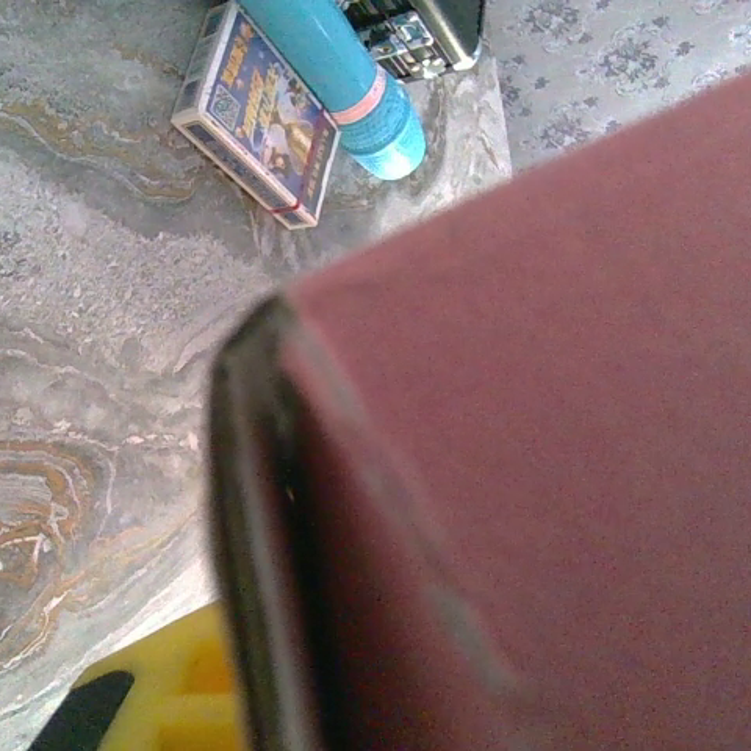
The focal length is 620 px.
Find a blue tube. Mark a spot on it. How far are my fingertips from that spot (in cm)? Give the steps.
Where the fingertips would meet: pixel (326, 607), depth ~ 9.3 cm
Blue tube: pixel (312, 32), depth ~ 27.3 cm
Ahead = object depth - fingertip depth = 27.3 - 9.3 = 18.0 cm
Right of the fingertips ~ -0.4 cm
Down from the fingertips ~ -18.9 cm
Distance = sqrt(ahead**2 + right**2 + down**2) = sqrt(18.0**2 + (-0.4)**2 + (-18.9)**2) = 26.1 cm
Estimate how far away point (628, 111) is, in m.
0.608
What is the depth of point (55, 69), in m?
0.214
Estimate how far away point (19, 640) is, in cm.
21.1
